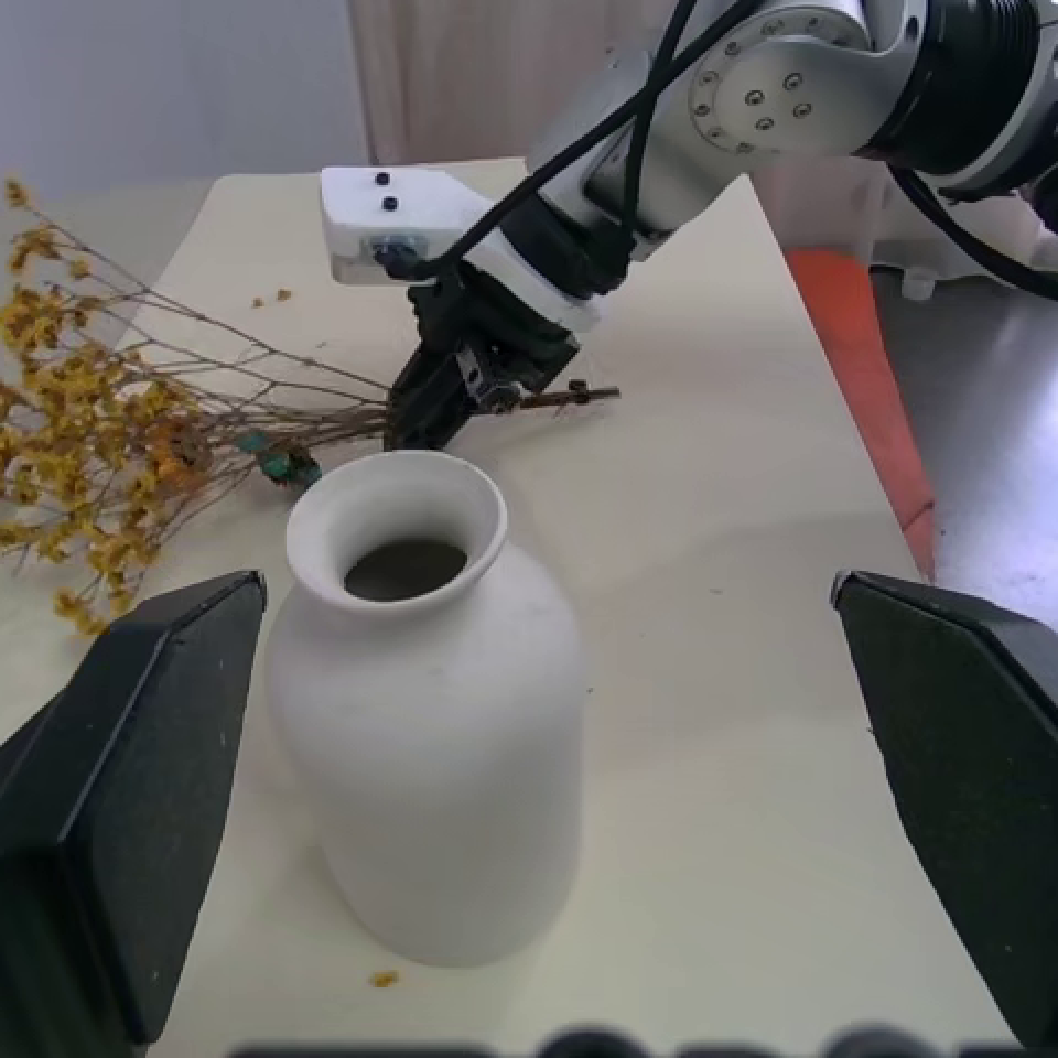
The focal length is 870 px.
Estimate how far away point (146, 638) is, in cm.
7.7
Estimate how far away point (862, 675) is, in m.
0.10
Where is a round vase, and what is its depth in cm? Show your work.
Position in the image: (422, 717)
Opposite edges: (272, 709), (583, 709)
Span in the image = 583 - 272 = 311 px
Physical span ≈ 6.9 cm
Depth = focal length × physical span / span in the image = 870 × 6.9 / 311 = 19.3 cm
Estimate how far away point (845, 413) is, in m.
0.40
